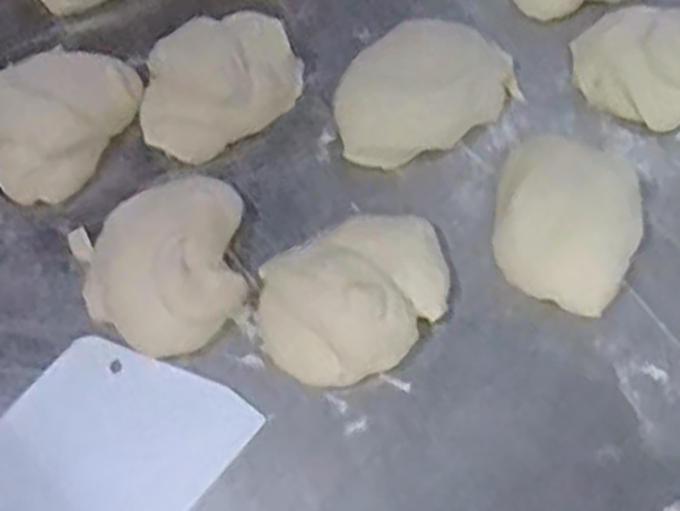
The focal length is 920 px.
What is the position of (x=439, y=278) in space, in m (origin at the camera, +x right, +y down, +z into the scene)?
(0.062, 0.014, 0.574)

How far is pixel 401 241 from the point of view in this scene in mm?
574

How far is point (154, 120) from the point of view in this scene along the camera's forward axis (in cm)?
63.5

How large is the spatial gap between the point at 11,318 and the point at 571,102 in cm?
40.7

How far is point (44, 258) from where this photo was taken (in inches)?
24.24

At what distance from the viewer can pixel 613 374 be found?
1.815ft

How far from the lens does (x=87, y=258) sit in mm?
605

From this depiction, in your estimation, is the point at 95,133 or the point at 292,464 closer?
the point at 292,464

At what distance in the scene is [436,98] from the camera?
62.0 cm

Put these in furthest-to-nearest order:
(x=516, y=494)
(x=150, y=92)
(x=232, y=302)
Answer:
1. (x=150, y=92)
2. (x=232, y=302)
3. (x=516, y=494)

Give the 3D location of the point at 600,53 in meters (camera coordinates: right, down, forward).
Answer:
(0.176, -0.137, 0.618)

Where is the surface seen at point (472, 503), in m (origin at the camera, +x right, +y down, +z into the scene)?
(0.077, 0.144, 0.531)

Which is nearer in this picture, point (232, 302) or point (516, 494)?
point (516, 494)

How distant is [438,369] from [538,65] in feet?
0.813

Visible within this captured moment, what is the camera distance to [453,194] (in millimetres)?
620

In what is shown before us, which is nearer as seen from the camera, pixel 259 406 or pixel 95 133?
pixel 259 406

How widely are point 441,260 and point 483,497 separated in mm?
147

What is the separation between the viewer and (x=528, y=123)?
0.639 metres

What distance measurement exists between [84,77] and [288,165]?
0.505 ft

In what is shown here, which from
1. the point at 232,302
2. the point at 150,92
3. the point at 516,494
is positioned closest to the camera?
the point at 516,494

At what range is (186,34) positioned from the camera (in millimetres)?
656

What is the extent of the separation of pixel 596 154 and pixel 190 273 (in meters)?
0.265

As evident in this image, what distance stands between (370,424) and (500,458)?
80mm
